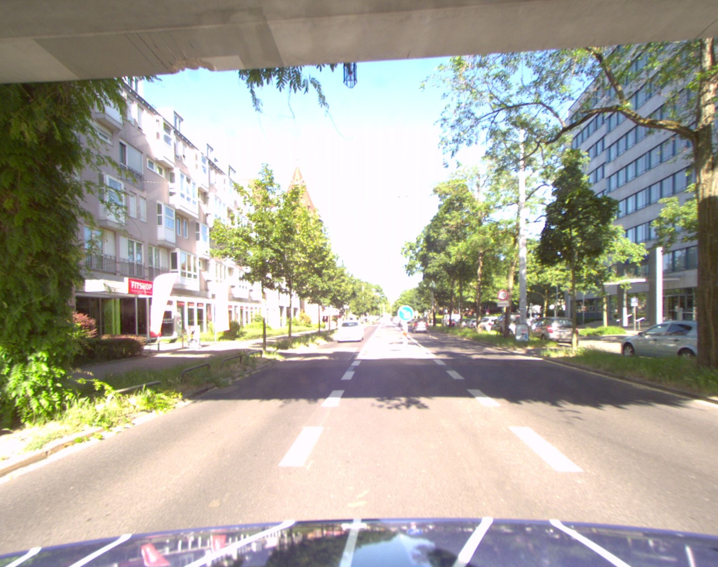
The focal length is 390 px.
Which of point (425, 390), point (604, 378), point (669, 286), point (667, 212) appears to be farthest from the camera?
point (669, 286)

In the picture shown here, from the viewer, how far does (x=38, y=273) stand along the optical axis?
5.47m

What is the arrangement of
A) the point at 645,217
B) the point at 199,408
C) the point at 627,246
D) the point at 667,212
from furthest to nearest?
the point at 645,217, the point at 627,246, the point at 667,212, the point at 199,408

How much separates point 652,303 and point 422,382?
36970 millimetres

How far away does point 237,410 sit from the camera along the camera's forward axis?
7.21m

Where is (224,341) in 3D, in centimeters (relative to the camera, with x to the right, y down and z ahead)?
(-821, 354, 2309)

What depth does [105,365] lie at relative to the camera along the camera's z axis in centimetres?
1230

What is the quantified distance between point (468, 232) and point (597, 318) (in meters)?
30.0

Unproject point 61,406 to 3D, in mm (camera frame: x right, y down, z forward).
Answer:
(-4718, 1947, 5892)

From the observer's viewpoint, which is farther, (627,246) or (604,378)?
(627,246)

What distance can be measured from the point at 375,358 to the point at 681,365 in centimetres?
904

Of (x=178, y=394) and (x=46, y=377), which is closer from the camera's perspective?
(x=46, y=377)

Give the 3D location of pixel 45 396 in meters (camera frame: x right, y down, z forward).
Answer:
(-4.44, 1.61, 5.29)

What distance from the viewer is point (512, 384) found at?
30.8 ft

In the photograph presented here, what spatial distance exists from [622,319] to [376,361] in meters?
37.5

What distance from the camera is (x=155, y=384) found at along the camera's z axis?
27.4 ft

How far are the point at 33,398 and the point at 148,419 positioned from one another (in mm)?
1668

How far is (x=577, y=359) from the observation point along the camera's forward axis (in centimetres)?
1258

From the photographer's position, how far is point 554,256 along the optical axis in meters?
15.0

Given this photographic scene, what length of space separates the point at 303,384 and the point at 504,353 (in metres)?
11.2

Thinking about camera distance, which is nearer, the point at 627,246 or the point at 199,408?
the point at 199,408

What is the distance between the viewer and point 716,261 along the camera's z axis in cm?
804

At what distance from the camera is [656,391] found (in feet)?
26.9
